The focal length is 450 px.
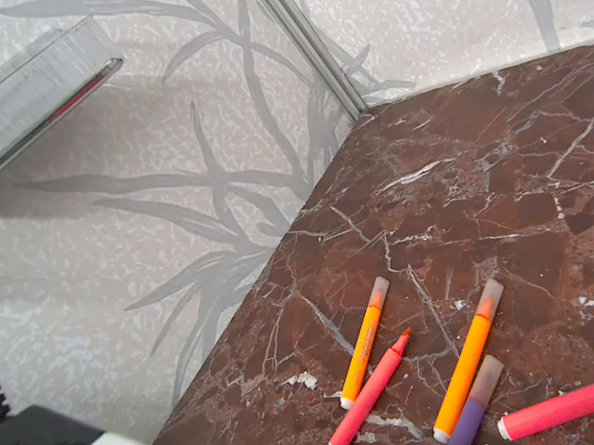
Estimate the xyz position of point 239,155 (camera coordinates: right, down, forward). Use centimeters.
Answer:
(-8.9, -10.3, 76.7)

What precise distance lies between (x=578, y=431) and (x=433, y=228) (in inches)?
10.14

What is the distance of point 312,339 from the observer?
0.521 m

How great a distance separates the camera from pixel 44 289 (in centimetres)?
62.2

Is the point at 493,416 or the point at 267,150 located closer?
the point at 493,416

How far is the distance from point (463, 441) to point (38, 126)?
1.660 feet

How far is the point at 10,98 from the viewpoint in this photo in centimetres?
50.4

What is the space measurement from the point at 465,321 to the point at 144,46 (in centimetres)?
57.4

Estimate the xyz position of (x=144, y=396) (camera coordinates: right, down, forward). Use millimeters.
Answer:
(-211, 233, 687)

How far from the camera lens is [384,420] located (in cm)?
38.5

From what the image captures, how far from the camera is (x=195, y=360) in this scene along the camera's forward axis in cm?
72.2

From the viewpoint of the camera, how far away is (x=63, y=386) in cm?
63.2

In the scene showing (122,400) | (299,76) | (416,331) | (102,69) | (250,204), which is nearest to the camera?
(416,331)

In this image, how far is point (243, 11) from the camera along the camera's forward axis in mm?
774

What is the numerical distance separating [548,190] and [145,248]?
1.771 feet

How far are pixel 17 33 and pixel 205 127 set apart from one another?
0.247m

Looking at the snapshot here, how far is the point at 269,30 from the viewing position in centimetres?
79.9

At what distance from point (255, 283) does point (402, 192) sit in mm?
265

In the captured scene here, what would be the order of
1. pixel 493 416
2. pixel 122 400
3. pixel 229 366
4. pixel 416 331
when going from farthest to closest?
pixel 122 400 > pixel 229 366 > pixel 416 331 > pixel 493 416

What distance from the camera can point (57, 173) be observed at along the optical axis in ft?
2.067

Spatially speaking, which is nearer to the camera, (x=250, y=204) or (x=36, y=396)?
(x=36, y=396)

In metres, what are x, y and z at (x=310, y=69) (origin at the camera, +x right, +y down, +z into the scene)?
(0.031, -0.269, 0.847)

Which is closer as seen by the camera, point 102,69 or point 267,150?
point 102,69
